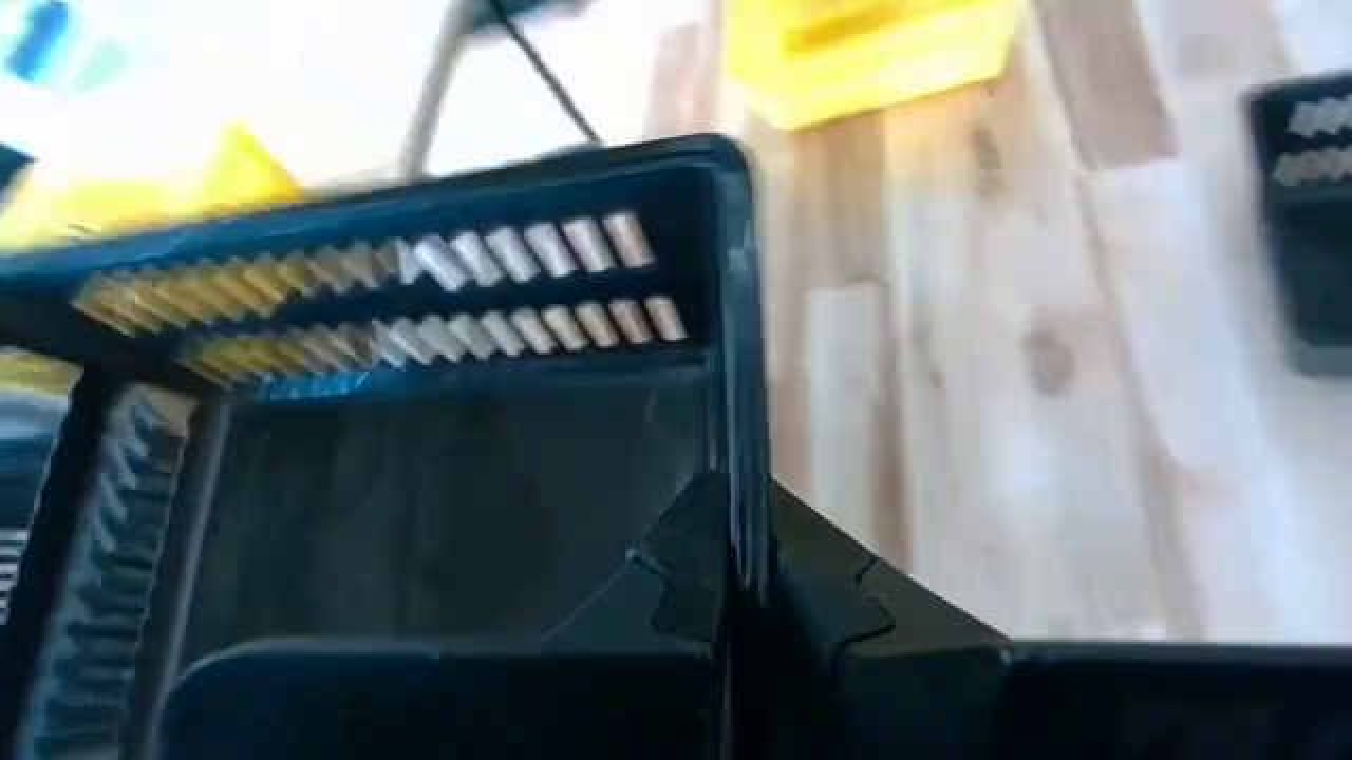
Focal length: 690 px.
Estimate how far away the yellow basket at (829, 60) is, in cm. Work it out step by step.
Actual size ≈ 15.4 cm
Edges: (725, 64), (1004, 64)
Size in the image = 1004 − 725 = 279 px
Depth = focal length × actual size / size in the image = 690 × 15.4 / 279 = 38.1 cm
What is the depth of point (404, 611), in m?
0.16
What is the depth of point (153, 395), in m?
0.18
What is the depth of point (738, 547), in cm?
8.5
